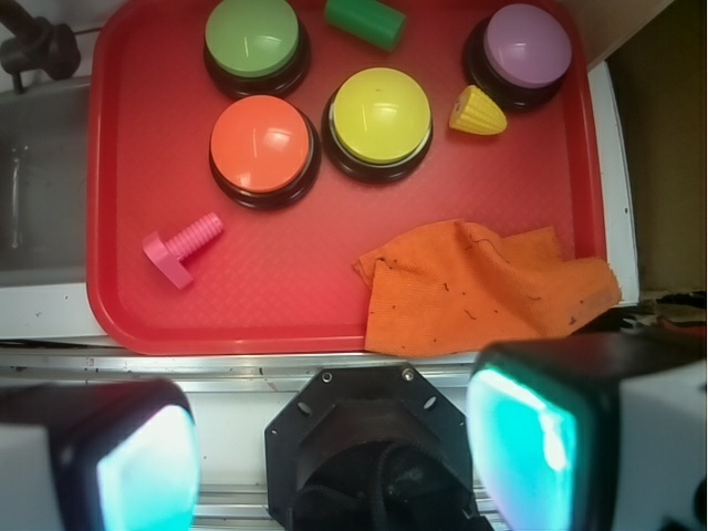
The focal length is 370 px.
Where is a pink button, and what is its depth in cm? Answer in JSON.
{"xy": [528, 43], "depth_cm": 27.6}
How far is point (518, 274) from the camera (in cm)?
26.7
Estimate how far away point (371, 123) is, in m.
0.258
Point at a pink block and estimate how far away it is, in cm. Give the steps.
Pixel: (179, 247)
Endpoints: (158, 270), (214, 213)
Apparent size = √((214 − 158)² + (270 − 213)²) = 80 px
Real size ≈ 5.8 cm
Distance from the camera = focal length × real size / apparent size = 370 × 5.8 / 80 = 26.8 cm
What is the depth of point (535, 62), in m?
0.277
